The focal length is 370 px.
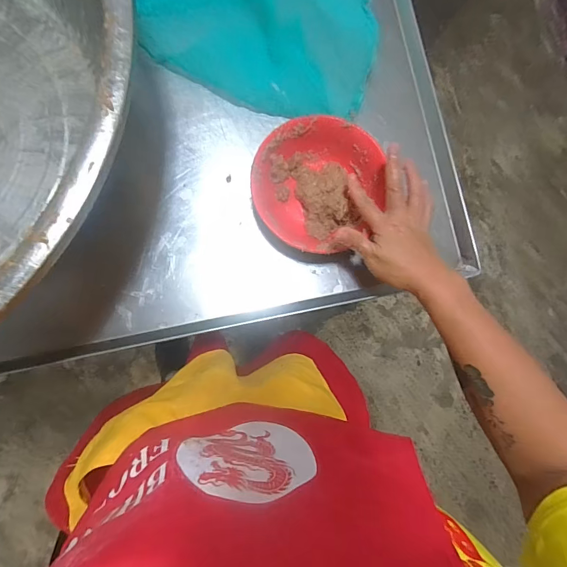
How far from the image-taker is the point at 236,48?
0.505m

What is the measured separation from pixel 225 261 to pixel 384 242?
0.671ft

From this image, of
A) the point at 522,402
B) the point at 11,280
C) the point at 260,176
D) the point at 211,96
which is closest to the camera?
the point at 11,280

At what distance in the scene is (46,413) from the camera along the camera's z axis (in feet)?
3.772

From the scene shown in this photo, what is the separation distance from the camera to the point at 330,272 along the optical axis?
492 mm

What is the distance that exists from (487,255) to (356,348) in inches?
24.09

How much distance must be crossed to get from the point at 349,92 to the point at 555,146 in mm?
1368

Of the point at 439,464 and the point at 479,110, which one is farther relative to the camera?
the point at 479,110

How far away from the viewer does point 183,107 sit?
0.501m

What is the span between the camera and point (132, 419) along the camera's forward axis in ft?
1.107

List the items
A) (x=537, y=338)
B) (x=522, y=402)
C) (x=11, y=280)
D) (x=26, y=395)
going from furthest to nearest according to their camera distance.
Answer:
(x=537, y=338), (x=26, y=395), (x=522, y=402), (x=11, y=280)

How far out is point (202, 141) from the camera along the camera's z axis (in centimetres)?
50.1

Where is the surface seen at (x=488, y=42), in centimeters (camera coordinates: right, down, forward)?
(76.9, -90.0, 138.2)

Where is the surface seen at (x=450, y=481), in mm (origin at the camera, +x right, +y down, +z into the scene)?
(558, 658, 1230)

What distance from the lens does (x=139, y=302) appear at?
0.467 metres

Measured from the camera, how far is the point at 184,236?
485 millimetres

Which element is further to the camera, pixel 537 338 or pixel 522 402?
pixel 537 338

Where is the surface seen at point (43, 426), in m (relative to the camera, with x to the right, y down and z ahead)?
(-0.744, 0.444, 1.144)

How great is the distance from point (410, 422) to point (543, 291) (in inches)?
27.82

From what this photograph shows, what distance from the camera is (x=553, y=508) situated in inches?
10.56

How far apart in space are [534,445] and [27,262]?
436 millimetres

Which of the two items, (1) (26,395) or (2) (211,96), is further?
(1) (26,395)

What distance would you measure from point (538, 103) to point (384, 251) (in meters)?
1.614
